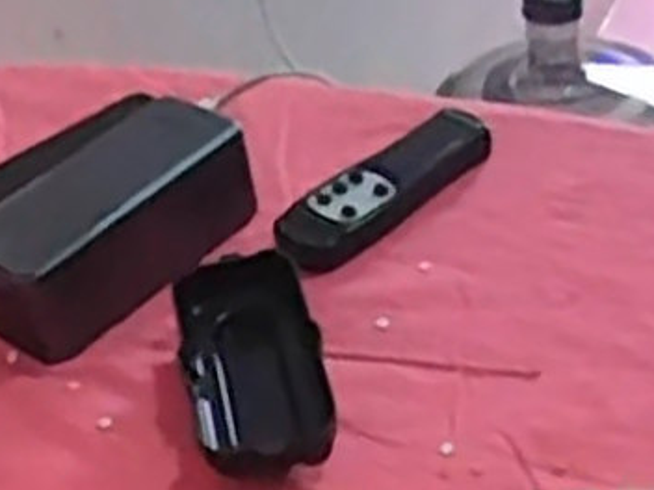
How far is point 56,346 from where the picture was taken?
1.904 ft

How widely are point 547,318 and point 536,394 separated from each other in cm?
4.8

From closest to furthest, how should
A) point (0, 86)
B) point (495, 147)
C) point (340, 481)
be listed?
point (340, 481) → point (495, 147) → point (0, 86)

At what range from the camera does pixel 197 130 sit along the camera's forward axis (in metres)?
0.618

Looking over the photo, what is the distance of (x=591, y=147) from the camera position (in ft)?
2.171

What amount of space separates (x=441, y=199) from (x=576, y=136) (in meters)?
0.081

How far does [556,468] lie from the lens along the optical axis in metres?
0.496

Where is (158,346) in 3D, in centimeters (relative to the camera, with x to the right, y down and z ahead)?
(-7.0, 4.2, 57.4)

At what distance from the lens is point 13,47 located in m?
1.019

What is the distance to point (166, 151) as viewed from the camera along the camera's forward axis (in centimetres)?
61.2

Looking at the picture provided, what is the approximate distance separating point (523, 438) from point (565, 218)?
0.146 meters

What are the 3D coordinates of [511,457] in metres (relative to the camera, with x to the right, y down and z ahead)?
(0.068, 0.078, 0.503)

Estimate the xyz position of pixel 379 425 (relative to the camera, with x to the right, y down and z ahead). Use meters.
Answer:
(0.020, 0.070, 0.527)

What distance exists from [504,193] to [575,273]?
0.207 feet

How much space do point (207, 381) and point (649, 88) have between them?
1.127m

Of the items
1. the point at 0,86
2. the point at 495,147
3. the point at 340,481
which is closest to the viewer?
the point at 340,481

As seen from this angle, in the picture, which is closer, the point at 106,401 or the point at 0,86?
the point at 106,401

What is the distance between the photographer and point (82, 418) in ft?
1.780

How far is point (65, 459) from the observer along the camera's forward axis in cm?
53.0

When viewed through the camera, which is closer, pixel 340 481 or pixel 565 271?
pixel 340 481

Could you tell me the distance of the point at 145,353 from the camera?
0.570m

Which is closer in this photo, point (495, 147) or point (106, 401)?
point (106, 401)

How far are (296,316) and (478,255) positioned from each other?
0.098 metres
